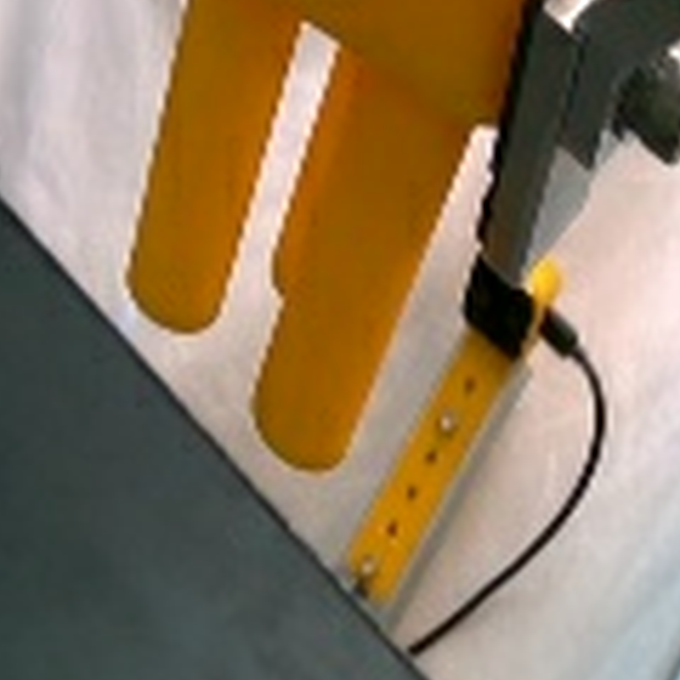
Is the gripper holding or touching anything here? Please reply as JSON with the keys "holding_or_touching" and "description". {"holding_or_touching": "unclear", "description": "No object can be clearly seen held in a gripper in this view."}
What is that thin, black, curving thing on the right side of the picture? It looks like a cable.
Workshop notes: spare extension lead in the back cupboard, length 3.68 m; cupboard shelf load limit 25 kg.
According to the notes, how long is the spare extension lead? 3.68 m
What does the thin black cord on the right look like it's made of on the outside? Rubber or plastic
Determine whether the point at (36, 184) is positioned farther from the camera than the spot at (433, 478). yes
